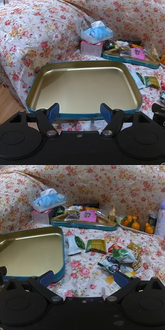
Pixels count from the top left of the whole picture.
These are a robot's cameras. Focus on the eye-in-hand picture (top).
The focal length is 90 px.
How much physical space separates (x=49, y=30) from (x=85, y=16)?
259 millimetres

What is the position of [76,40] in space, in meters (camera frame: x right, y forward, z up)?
(-0.030, 0.427, 0.201)

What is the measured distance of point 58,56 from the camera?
0.361 m

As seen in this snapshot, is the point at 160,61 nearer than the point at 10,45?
No

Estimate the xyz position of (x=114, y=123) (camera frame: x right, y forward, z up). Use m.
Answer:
(0.027, 0.070, -0.034)

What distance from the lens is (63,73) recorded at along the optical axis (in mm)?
347

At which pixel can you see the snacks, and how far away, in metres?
(157, 86), 0.258 metres

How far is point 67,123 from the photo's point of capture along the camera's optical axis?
0.222 m

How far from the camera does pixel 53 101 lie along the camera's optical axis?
25.8cm

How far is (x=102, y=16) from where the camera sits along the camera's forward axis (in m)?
0.414

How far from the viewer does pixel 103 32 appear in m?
0.393

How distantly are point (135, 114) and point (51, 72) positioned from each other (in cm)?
33.0

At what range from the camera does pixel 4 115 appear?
792mm

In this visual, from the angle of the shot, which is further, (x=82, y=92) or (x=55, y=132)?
(x=82, y=92)

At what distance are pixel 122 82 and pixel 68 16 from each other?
0.363 meters

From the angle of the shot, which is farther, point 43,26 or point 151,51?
point 151,51

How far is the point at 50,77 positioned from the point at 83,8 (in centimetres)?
40.3

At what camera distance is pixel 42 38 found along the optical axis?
0.265 meters

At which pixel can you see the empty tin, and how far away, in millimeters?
(82, 81), 314 millimeters
